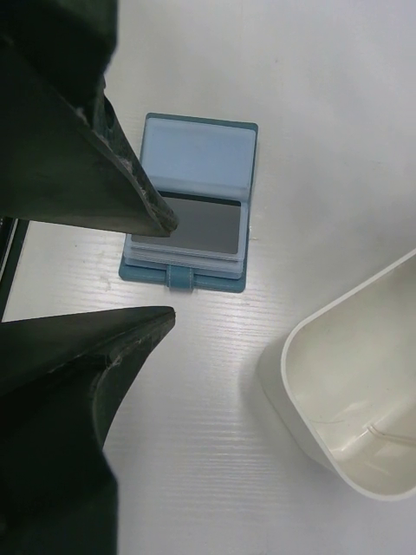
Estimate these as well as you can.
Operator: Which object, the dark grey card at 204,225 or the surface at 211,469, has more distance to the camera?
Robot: The dark grey card at 204,225.
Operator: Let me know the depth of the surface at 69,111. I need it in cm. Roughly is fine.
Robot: 5 cm.
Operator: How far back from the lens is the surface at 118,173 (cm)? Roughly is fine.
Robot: 8 cm.
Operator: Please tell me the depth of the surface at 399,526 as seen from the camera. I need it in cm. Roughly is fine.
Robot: 24 cm.
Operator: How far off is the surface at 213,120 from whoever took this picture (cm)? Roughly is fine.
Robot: 30 cm.
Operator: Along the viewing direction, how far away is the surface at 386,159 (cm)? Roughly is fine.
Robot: 34 cm.
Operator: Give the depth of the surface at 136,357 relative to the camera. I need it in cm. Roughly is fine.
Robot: 9 cm.
